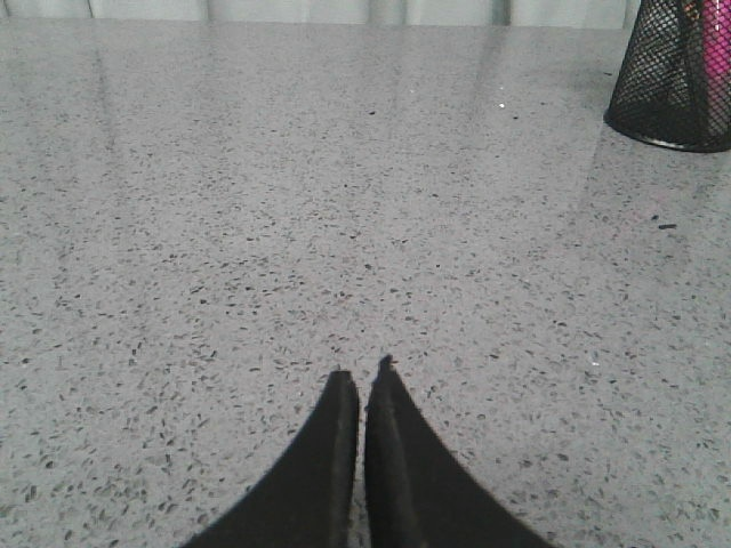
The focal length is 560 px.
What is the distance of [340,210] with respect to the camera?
10.53 inches

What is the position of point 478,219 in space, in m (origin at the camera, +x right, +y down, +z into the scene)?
(0.053, -0.015, 0.268)

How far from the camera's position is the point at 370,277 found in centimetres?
22.5

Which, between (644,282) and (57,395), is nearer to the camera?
(57,395)

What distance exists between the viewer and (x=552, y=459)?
161mm

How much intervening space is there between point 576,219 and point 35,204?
252 millimetres

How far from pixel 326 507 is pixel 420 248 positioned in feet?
0.60

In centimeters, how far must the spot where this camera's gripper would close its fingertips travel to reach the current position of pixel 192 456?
6.5

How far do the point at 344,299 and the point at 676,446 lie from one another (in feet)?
0.38

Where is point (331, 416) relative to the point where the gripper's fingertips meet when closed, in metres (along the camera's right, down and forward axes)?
(-0.005, -0.006, -0.025)

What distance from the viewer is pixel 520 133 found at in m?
0.36

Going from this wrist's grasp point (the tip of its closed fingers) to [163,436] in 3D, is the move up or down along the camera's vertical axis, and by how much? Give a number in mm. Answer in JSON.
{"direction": "down", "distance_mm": 19}

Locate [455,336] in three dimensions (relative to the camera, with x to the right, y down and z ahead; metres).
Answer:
(0.032, 0.030, 0.201)

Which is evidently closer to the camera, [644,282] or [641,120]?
[644,282]

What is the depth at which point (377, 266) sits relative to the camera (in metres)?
0.23

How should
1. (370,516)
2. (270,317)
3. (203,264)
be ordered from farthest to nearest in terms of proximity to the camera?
(203,264) > (270,317) > (370,516)

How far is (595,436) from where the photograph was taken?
16.8 cm

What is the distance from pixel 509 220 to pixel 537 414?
0.380 feet

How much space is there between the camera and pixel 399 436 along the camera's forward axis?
3.38 inches

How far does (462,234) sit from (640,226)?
8.9cm

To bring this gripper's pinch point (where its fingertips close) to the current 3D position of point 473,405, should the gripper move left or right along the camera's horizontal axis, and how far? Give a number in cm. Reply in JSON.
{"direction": "right", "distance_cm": 3.4}

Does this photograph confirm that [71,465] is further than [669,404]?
No

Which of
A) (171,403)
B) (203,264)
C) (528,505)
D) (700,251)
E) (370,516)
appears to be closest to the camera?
(370,516)

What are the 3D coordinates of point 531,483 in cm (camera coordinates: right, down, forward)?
(4.5, 6.3, 15.4)

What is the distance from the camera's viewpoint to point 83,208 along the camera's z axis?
25.8 centimetres

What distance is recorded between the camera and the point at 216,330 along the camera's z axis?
19.7 centimetres

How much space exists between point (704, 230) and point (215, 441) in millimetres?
242
